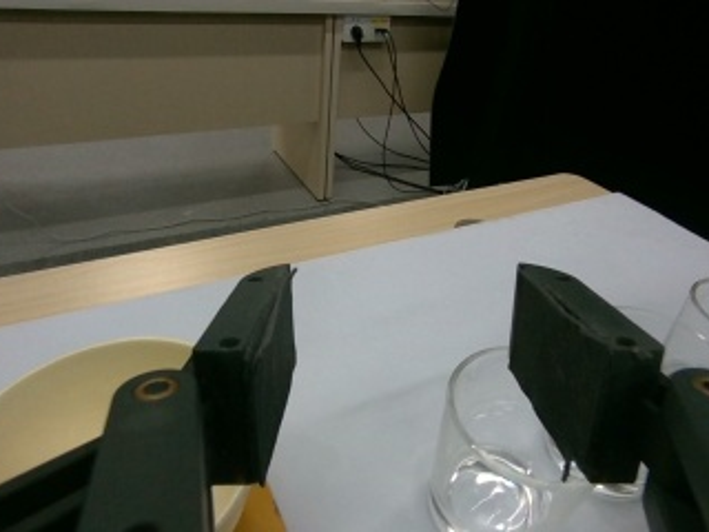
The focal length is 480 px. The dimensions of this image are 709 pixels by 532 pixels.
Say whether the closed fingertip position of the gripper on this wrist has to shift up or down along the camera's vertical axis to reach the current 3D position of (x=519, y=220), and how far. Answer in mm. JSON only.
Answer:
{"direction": "up", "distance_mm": 57}

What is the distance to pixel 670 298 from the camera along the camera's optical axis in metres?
0.424

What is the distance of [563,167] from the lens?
58.33 inches

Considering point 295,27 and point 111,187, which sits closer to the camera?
point 295,27

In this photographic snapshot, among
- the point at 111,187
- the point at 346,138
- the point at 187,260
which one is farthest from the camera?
the point at 346,138

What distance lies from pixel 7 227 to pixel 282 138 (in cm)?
109.4

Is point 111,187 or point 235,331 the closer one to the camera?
point 235,331

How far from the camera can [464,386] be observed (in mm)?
229

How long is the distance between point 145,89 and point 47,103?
0.256 meters

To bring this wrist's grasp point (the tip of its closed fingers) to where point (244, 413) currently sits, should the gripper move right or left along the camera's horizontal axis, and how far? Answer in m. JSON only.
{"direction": "left", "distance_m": 0.029}

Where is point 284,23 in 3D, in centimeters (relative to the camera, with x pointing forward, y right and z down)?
(149.0, -21.6, -75.3)

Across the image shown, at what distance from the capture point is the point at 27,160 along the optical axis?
6.682 feet

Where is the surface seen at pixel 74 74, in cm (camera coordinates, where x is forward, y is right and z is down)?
(132.0, -76.6, -52.4)

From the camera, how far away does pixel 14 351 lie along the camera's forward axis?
324 millimetres

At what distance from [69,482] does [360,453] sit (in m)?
0.230

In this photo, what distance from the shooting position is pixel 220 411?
7.5cm

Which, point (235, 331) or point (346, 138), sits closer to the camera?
point (235, 331)

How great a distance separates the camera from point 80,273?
0.422 meters

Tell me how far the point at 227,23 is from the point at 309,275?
128.2cm

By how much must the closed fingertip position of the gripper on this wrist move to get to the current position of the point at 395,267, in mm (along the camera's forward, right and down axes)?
(320, 25, -7)

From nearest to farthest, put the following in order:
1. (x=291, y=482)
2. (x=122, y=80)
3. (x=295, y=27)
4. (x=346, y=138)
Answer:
(x=291, y=482), (x=122, y=80), (x=295, y=27), (x=346, y=138)

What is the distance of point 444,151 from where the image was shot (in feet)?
5.519

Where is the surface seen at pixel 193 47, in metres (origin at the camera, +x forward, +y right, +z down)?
(1.417, -0.472, -0.642)

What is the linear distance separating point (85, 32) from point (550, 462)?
4.886 feet

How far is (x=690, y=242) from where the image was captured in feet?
1.677

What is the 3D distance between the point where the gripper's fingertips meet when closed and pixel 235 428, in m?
0.051

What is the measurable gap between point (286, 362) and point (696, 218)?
4.538 feet
